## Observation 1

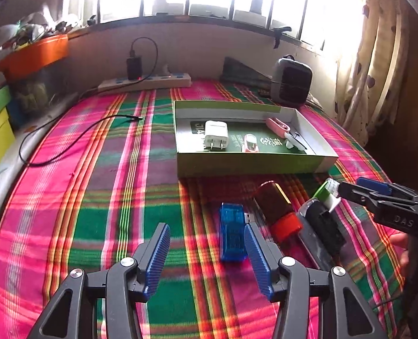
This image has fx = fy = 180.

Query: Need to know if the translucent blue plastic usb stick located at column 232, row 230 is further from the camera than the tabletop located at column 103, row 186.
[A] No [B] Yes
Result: [A]
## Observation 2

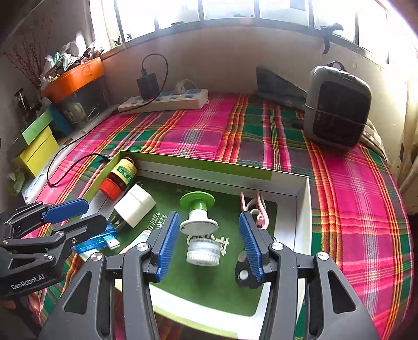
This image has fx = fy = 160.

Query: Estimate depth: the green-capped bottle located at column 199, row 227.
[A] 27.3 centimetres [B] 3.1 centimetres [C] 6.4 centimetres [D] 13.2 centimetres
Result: [D]
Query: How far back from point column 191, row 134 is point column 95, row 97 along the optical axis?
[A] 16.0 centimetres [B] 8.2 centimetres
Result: [A]
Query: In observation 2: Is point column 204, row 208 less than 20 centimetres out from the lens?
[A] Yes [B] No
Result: [A]
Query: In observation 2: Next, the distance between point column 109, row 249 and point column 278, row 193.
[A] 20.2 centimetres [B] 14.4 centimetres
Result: [A]
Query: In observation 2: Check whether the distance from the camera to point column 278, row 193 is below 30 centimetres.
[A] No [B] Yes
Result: [B]
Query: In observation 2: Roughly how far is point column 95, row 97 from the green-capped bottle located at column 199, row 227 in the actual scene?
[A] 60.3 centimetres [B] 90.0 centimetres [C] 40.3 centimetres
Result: [A]
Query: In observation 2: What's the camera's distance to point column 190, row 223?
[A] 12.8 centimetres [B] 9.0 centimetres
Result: [A]
